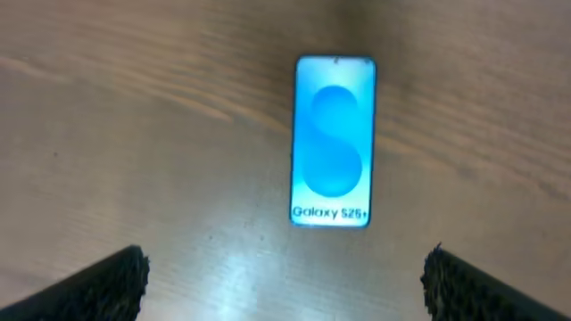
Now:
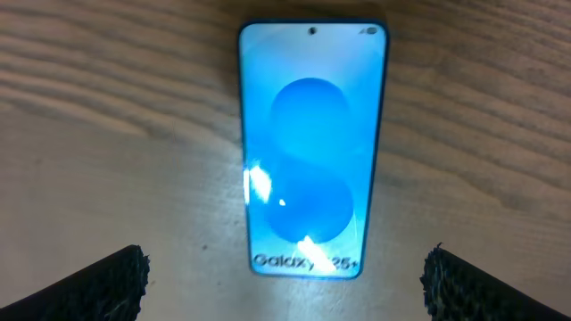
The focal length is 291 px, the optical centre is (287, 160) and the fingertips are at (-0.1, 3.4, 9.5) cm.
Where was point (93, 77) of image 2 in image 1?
[207, 84]
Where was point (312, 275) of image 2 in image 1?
[335, 223]
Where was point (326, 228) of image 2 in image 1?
[344, 185]
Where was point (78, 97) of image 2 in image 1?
[194, 96]
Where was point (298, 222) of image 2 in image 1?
[325, 180]
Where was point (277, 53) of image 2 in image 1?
[317, 72]
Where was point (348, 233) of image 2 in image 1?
[358, 189]
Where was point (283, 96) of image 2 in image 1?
[319, 96]
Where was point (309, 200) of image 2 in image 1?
[333, 164]
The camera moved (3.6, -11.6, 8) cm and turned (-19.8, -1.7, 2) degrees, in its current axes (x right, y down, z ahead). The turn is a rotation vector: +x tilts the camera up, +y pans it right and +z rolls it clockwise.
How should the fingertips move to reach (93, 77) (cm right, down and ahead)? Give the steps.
Match in image 1: (207, 84)
Lens distortion: small
With the camera's turn undone = (207, 84) rotated by (19.8, 1.7, -2) degrees = (199, -35)
Disparity in y = -35 − 77 = -112 px
Pixels from centre = -35 − 160 = -195 px
Depth = (focal length × move down − pixels from centre × move ahead) / disparity = (291 × (-11.6) − (-195) × 8) / (-112) = (-3375.6 − (-1560)) / (-112) = -1815.6 / (-112) = 16.2 cm
Right of the camera ≈ -11.0 cm
Down from the camera ≈ -4.7 cm
From the fingertips = (right, down, depth) − fingertips = (-11.0, -4.7, 16.2) − (-0.1, 3.4, 9.5) = (-10.9, -8.1, 6.7) cm
Would the fingertips close on that exact spot? no
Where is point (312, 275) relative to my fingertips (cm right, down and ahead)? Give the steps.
Match in image 1: (335, 223)
Lens distortion: small
With the camera's turn undone = (335, 223) rotated by (19.8, 1.7, -2) degrees = (344, 119)
Disparity in y = 119 − 275 = -156 px
Pixels from centre = 119 − 160 = -41 px
Depth = (focal length × move down − pixels from centre × move ahead) / disparity = (291 × (-11.6) − (-41) × 8) / (-156) = (-3375.6 − (-328)) / (-156) = -3047.6 / (-156) = 19.5 cm
Right of the camera = (x − centre x) × depth / focal length = (312 − 287) × 19.5 / 291 = 1.7 cm
Down from the camera = (y − centre y) × depth / focal length = (275 − 160) × 19.5 / 291 = 7.7 cm
From the fingertips = (right, down, depth) − fingertips = (1.7, 7.7, 19.5) − (-0.1, 3.4, 9.5) = (1.8, 4.3, 10.0) cm
Would the fingertips close on that exact spot? no
